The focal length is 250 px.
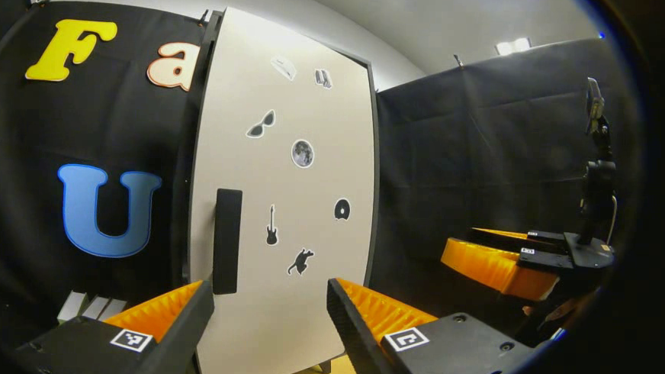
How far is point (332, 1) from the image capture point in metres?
1.350

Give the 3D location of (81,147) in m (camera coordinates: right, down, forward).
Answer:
(-0.685, -0.113, 0.401)

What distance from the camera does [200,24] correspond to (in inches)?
26.75

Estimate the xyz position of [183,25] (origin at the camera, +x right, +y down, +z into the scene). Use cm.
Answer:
(-53.8, -72.9, 62.3)

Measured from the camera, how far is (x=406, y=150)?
4.390 feet

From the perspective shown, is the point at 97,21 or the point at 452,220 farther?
the point at 452,220

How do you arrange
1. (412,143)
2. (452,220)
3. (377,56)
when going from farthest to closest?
(377,56)
(412,143)
(452,220)

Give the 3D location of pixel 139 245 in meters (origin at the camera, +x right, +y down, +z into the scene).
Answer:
(-0.546, 0.214, 0.531)

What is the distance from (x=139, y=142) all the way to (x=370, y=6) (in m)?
1.924

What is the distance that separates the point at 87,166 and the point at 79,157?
0.039 metres

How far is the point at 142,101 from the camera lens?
0.544 meters

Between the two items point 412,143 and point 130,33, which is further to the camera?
point 412,143

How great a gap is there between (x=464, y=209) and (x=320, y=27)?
1.455 m

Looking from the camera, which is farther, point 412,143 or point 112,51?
point 412,143

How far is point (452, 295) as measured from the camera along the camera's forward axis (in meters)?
1.044

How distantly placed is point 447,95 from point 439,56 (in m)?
1.396

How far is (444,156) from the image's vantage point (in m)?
1.204

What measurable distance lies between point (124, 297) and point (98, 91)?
747mm

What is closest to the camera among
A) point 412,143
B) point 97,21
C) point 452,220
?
point 97,21

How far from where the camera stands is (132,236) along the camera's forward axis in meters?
0.517

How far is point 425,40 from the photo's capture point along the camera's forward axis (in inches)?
72.53

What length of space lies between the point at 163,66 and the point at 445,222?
144.9 centimetres

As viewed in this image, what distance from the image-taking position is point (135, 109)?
0.527 metres
